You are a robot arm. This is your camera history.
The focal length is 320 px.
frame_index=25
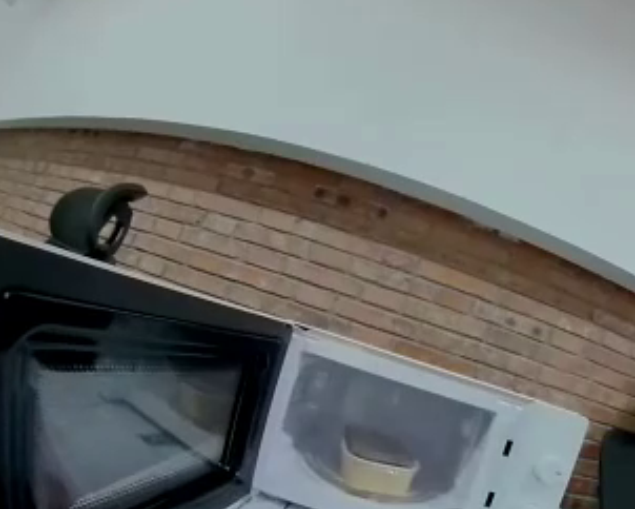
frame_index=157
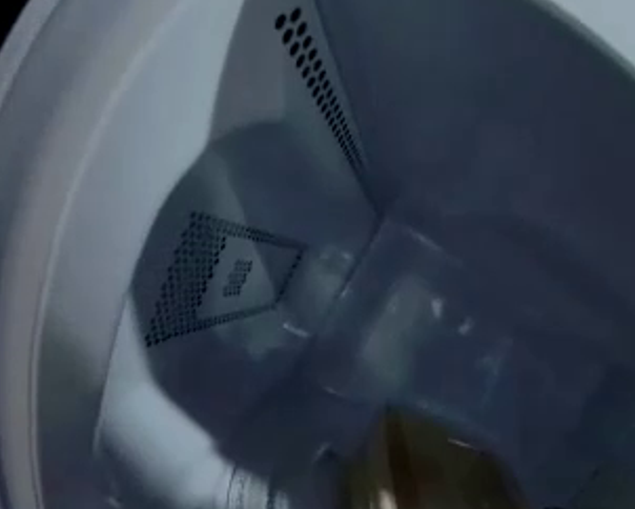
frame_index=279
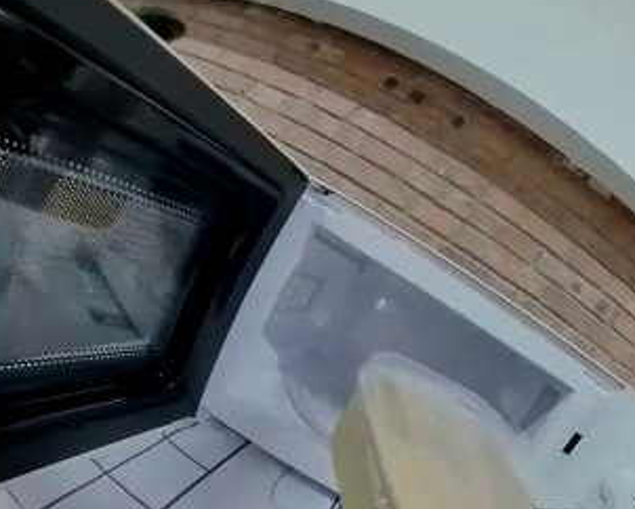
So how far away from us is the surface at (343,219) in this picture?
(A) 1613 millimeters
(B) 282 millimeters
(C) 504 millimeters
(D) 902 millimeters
B
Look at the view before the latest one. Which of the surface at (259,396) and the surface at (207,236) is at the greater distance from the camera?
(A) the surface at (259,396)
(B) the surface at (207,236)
A
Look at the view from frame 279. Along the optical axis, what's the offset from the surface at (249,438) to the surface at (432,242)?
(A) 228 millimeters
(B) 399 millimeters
B
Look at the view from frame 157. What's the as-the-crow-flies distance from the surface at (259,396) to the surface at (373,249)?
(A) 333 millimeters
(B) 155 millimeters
B
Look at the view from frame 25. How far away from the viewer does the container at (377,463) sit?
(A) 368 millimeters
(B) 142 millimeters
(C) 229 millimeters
A
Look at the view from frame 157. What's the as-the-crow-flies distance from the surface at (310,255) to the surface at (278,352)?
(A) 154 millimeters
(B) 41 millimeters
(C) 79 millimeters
C
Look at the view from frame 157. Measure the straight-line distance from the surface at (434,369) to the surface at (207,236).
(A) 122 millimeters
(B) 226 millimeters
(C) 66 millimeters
B
